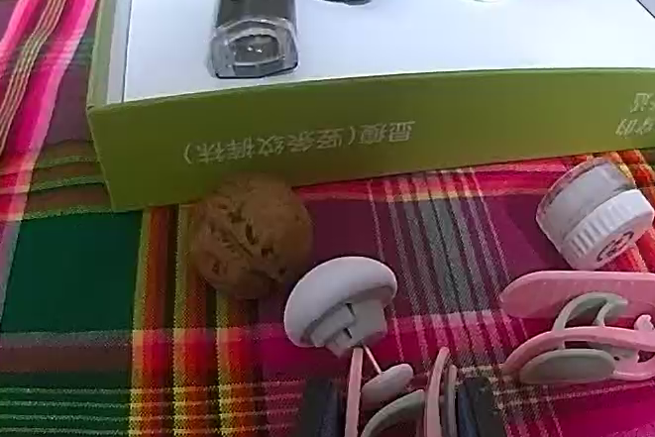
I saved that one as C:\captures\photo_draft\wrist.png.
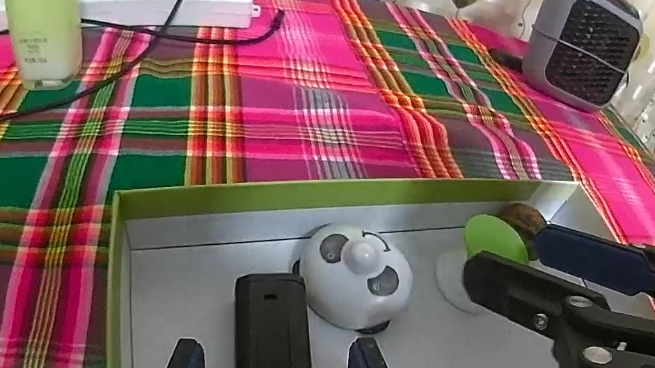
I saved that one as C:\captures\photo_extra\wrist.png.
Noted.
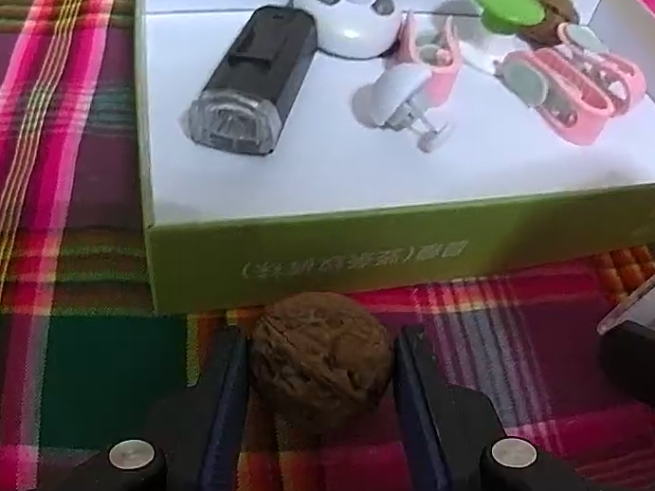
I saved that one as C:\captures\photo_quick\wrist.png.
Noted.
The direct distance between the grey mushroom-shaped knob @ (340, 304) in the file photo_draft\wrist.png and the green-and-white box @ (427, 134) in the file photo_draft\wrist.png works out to 59 mm.
